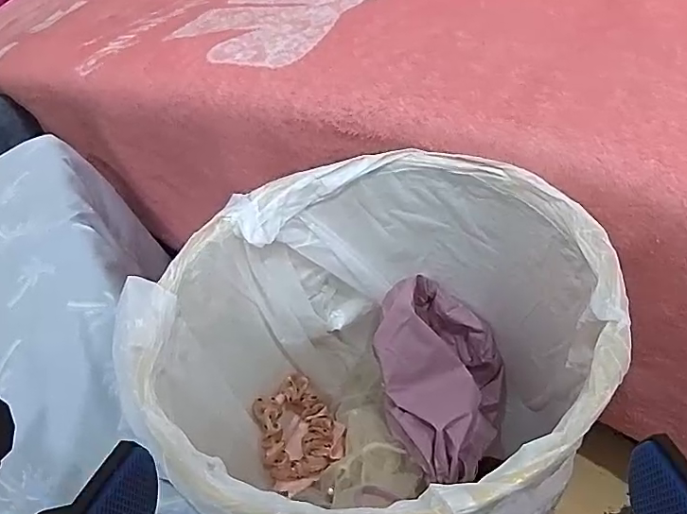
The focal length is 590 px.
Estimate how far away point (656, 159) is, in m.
0.295
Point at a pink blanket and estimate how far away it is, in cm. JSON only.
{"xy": [580, 78], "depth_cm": 36.0}
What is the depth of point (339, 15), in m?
0.502
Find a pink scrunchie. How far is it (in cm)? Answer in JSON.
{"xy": [296, 433], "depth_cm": 41.2}
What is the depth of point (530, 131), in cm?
32.9
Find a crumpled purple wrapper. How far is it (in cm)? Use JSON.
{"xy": [438, 381], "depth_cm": 39.3}
